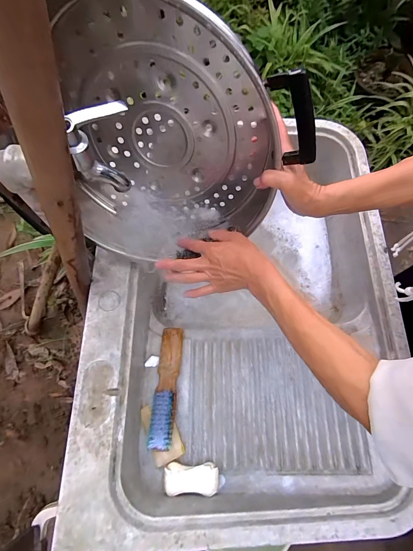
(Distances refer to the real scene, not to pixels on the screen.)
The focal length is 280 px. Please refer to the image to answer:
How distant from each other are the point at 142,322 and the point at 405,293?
470 mm

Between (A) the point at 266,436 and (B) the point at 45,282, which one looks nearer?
(A) the point at 266,436

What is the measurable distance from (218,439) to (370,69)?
1.884 m

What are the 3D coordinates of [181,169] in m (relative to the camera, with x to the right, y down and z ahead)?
(-0.039, -0.180, 0.489)

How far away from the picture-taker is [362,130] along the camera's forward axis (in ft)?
4.483

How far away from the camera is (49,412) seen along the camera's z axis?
1267 mm

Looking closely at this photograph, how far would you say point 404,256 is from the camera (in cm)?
124.6

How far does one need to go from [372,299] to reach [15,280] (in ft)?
5.384

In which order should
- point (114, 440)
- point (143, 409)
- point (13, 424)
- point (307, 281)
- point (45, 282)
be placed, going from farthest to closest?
1. point (13, 424)
2. point (45, 282)
3. point (307, 281)
4. point (143, 409)
5. point (114, 440)

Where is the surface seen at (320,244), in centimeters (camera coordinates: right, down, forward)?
(30.8, -8.1, 72.1)

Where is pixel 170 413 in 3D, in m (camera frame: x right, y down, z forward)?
(-0.059, 0.246, 0.506)

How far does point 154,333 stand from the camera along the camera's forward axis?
0.590 meters

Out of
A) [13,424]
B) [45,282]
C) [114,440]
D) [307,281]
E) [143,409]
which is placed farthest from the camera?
[13,424]

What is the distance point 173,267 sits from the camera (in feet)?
1.467

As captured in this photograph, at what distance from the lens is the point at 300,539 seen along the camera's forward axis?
0.387m

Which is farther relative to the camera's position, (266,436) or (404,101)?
(404,101)

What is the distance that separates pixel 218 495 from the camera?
0.466 meters

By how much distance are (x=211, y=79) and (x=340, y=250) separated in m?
0.467

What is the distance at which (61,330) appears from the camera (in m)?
1.439

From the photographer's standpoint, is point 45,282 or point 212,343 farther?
point 45,282

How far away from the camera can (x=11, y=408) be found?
1309 millimetres

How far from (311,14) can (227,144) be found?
1.473 m

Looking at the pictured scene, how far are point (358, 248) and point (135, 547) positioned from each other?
2.074ft
